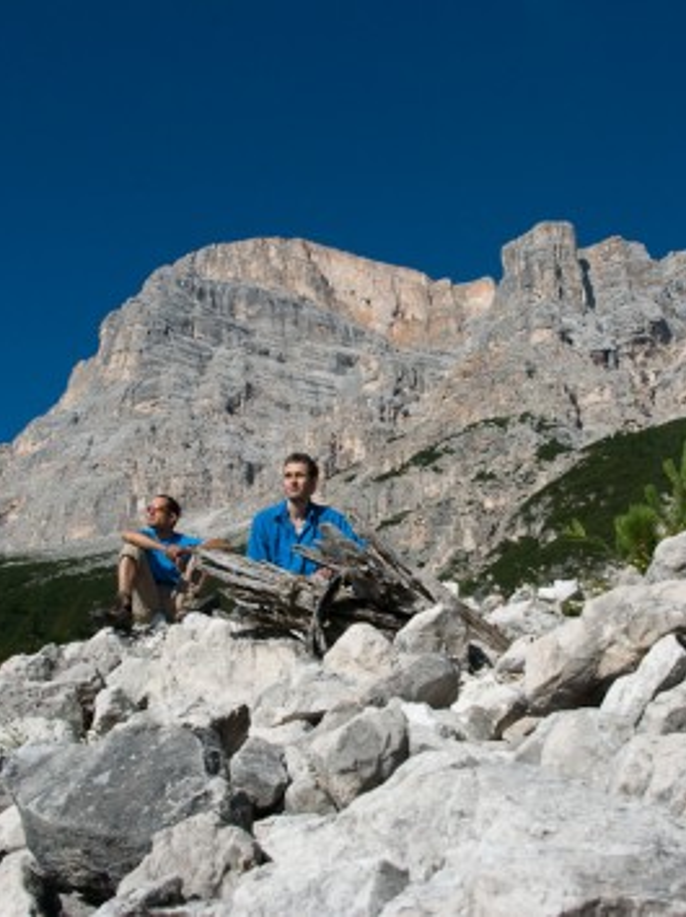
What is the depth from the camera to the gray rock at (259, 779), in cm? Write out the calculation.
Edges: (259, 736), (259, 814)
Real span parallel to the image plane ≈ 35.5 cm
Apparent span = 814 - 736 = 78 px
Focal length ≈ 1020 px
Depth = focal length * real span / apparent span = 1020 * 35.5 / 78 = 464.2 cm
